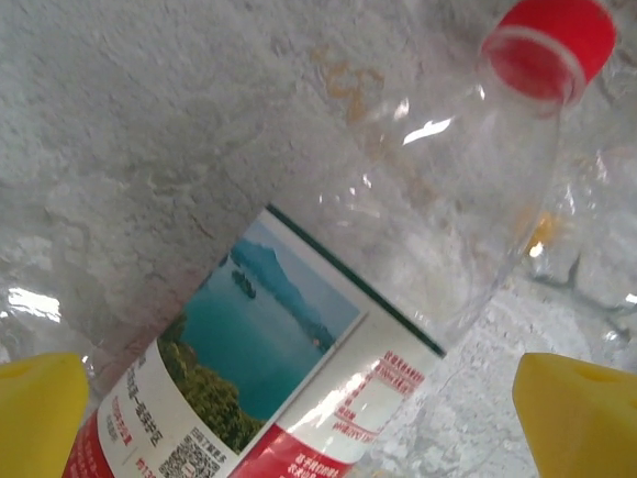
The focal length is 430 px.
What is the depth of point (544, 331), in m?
0.190
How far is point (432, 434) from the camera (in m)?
0.184
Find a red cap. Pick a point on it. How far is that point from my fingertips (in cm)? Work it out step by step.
Where the fingertips would meet: at (299, 377), depth: about 9.3 cm
Red cap: at (567, 15), depth: about 11.5 cm
Ahead = object depth - fingertip depth = 11.5 - 9.3 = 2.2 cm
Right of the fingertips: about 7.3 cm
Down from the fingertips: about -8.9 cm
Straight-line distance = sqrt(ahead^2 + right^2 + down^2) = sqrt(2.2^2 + 7.3^2 + (-8.9)^2) = 11.7 cm
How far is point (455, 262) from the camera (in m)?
0.171
